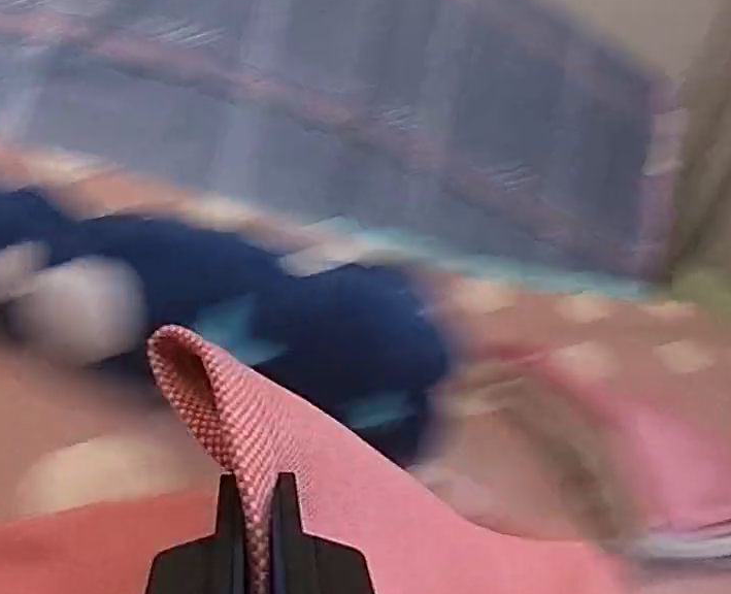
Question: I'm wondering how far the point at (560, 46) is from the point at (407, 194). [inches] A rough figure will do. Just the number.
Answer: 20

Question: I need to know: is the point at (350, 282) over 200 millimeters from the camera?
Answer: Yep.

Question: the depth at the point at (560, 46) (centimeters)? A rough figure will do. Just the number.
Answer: 116

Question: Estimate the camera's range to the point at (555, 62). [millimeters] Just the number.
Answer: 1158

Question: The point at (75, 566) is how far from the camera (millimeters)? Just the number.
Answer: 233

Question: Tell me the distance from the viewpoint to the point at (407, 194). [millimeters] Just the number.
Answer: 999

